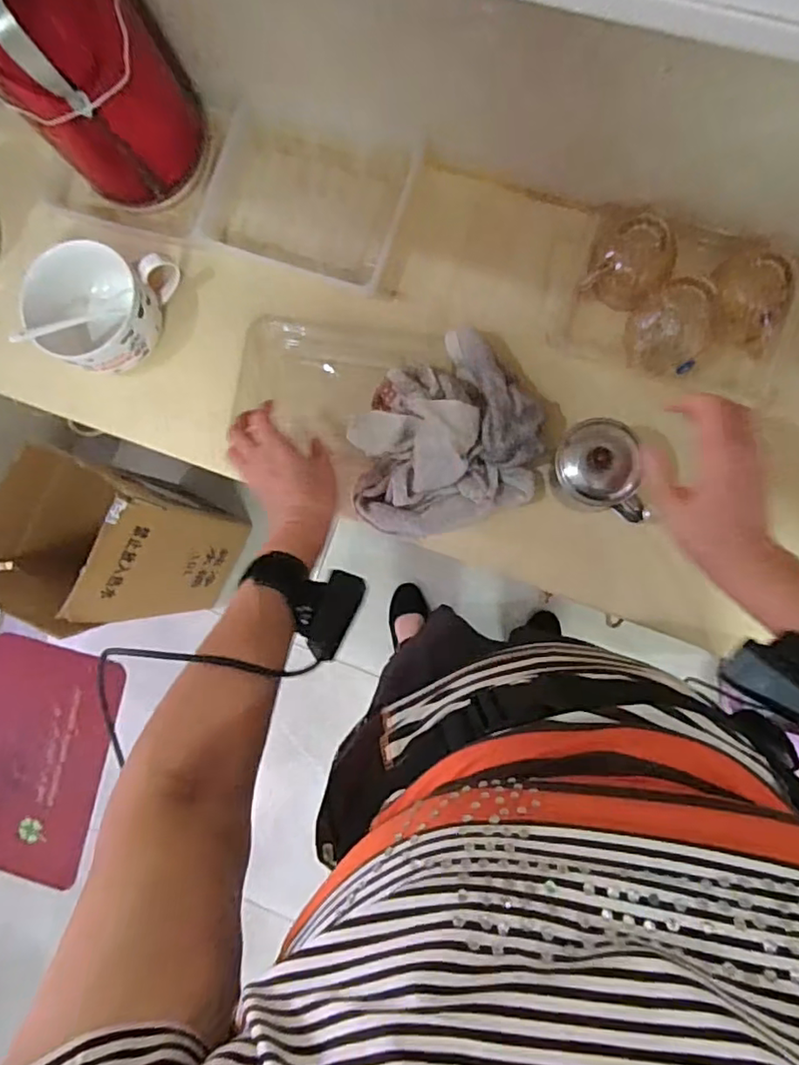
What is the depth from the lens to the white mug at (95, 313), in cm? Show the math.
Edges: (20, 289), (163, 325)
Actual size across the line of sight ≈ 16.2 cm
Size in the image = √((163 − 20)² + (325 − 289)²) = 147 px
Focal length ≈ 590 px
Depth = focal length × actual size ÷ size in the image = 590 × 16.2 ÷ 147 = 65.0 cm
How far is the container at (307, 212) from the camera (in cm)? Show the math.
Edges: (214, 166), (399, 225)
Actual size across the line of sight ≈ 21.9 cm
Size in the image = √((399 − 214)² + (225 − 166)²) = 194 px
Depth = focal length × actual size ÷ size in the image = 590 × 21.9 ÷ 194 = 66.6 cm
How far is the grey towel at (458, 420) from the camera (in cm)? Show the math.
Edges: (449, 331), (449, 531)
Actual size across the line of sight ≈ 20.3 cm
Size in the image = 531 − 331 = 200 px
Depth = focal length × actual size ÷ size in the image = 590 × 20.3 ÷ 200 = 59.9 cm
